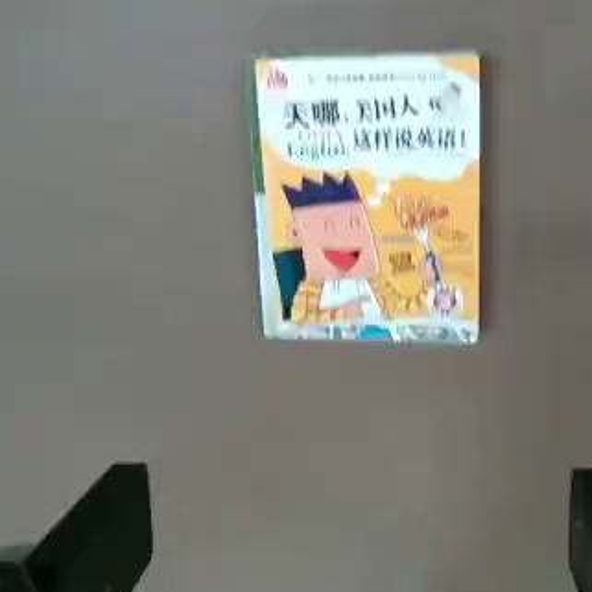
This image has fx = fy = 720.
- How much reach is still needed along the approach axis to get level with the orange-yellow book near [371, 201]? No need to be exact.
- 44 centimetres ahead.
